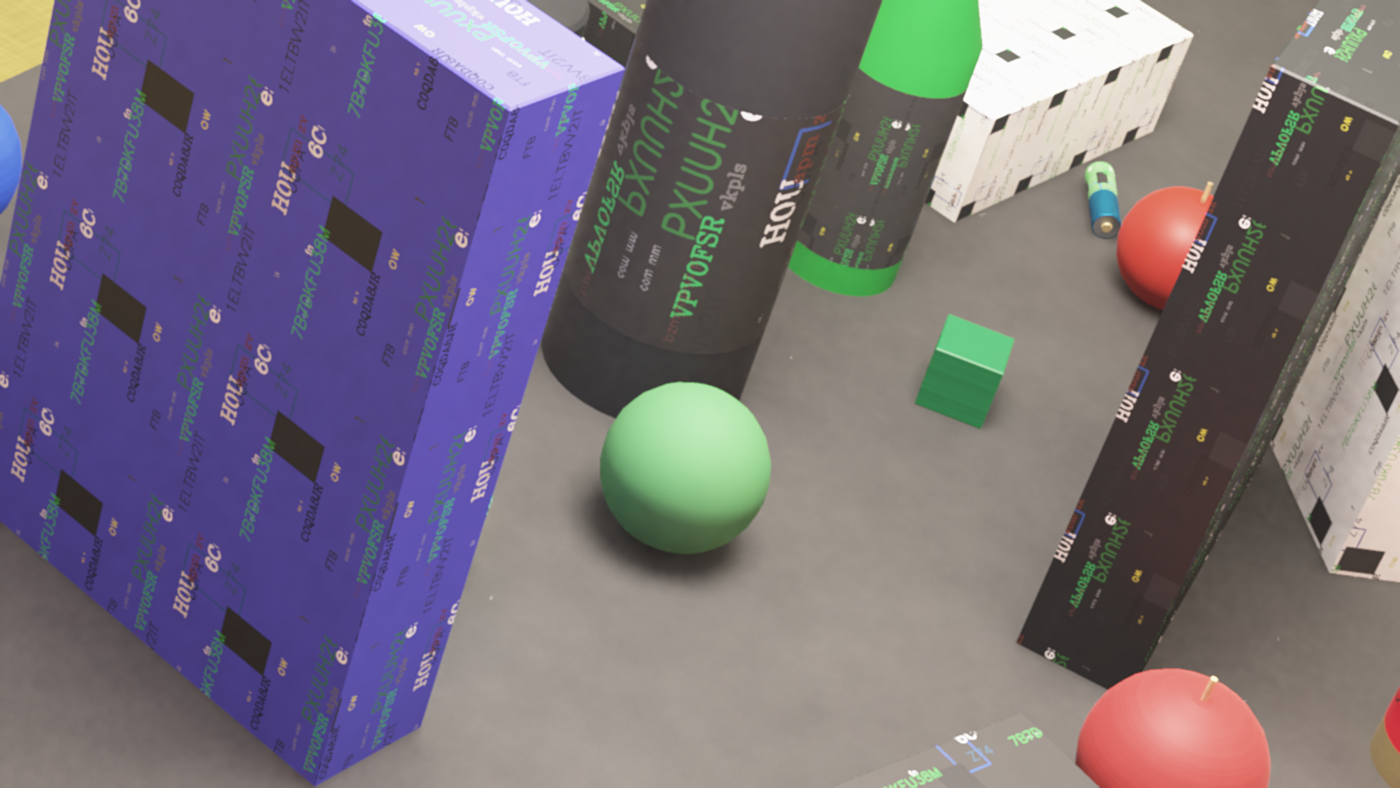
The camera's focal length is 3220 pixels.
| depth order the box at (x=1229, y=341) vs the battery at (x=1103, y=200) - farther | the battery |
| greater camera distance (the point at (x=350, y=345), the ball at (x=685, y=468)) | the ball at (x=685, y=468) |
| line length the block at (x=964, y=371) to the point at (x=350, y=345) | 0.43 m |
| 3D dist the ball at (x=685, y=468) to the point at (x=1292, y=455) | 0.34 m |
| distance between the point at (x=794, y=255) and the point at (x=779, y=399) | 0.11 m |
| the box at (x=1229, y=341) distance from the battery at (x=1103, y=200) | 0.39 m |
